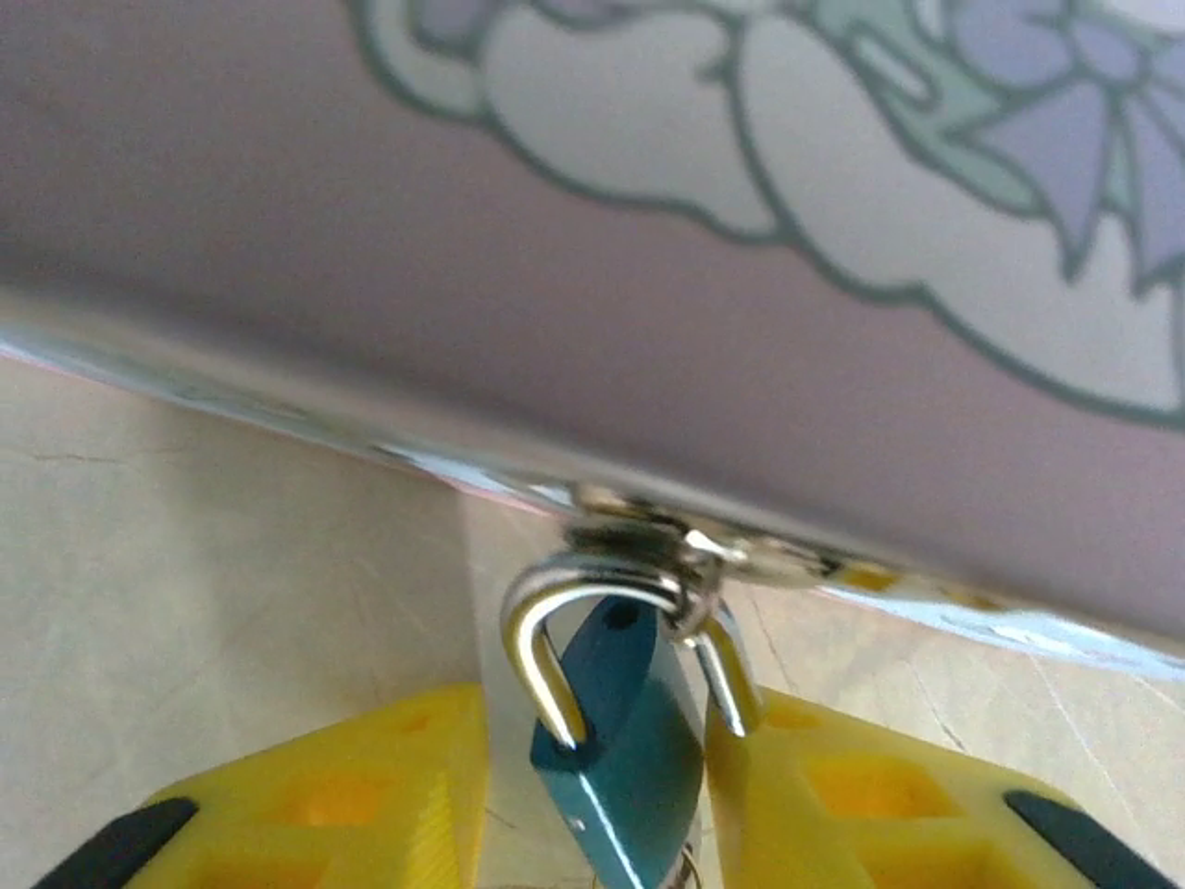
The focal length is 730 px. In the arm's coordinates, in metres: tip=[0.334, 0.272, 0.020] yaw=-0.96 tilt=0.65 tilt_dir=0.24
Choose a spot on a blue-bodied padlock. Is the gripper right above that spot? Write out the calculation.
Blue-bodied padlock: pixel (615, 749)
Spot straight below the gripper: (595, 721)
Gap right in the image ≈ -0.003 m
Gap up in the image ≈ 0.001 m
Image right, in the arm's axes = (cos(yaw), sin(yaw)) = (cos(-0.96), sin(-0.96)) = (0.574, -0.819)
Image up, in the arm's axes = (-sin(yaw), cos(yaw)) = (0.819, 0.574)
Move = gap right × image right + gap up × image up = -0.003 × (0.574, -0.819) + 0.001 × (0.819, 0.574) = (-0.001, 0.003) m
Goal = tip + move = (0.334, 0.272) + (-0.001, 0.003) = (0.333, 0.275) m
Length of the move = √((-0.001)² + 0.003²) = 0.003 m
Lined up (within 0.02 m)? 0.003 < 0.02, so yes
